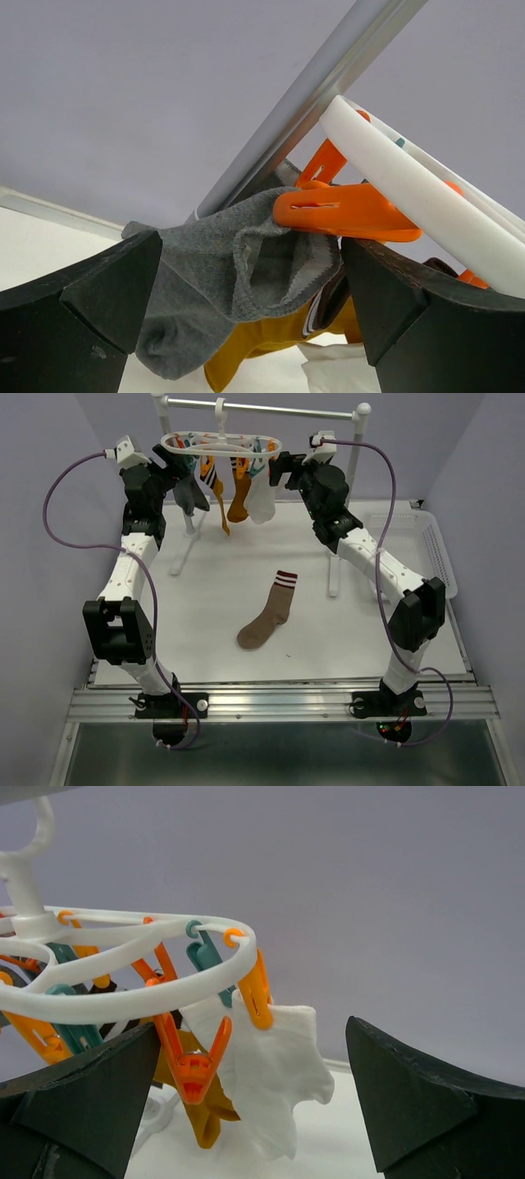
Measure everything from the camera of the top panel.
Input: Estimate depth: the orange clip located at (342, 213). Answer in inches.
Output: 4.9in
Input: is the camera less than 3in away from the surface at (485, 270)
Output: nope
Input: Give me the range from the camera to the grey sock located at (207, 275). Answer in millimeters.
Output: 154mm
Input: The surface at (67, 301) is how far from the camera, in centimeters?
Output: 8.1cm
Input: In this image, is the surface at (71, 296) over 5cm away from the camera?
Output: yep
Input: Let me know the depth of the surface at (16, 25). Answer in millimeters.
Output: 320mm
